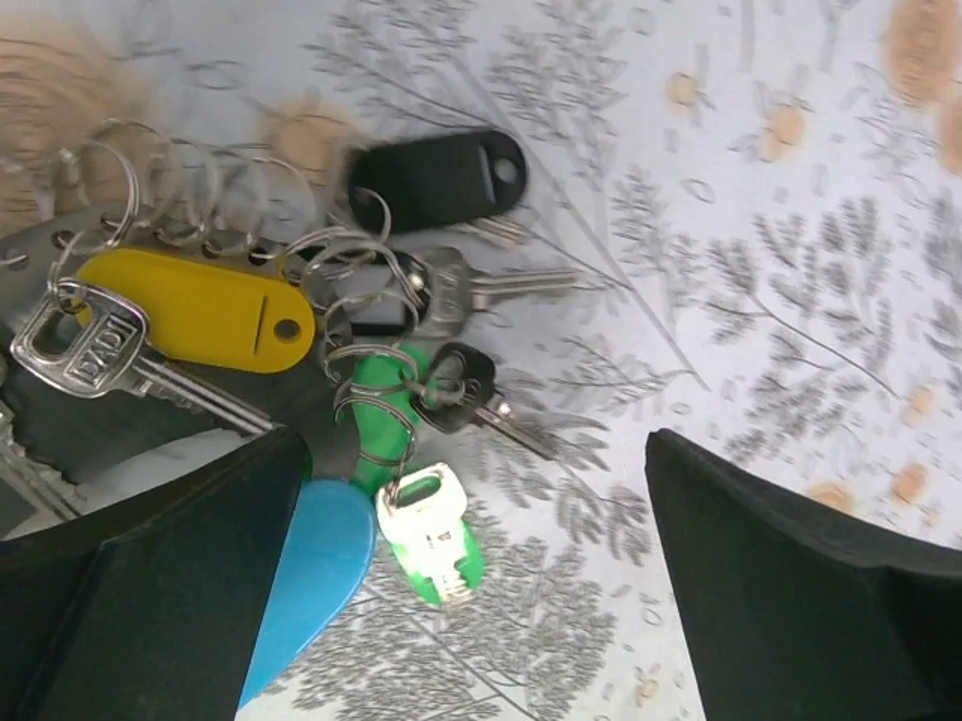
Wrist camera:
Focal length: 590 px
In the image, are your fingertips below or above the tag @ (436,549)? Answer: Above.
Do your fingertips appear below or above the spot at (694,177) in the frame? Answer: Below.
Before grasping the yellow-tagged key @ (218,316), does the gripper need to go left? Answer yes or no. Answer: Yes.
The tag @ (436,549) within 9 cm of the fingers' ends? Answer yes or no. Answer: Yes.
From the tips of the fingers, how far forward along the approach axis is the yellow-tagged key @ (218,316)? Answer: ~0.008 m.
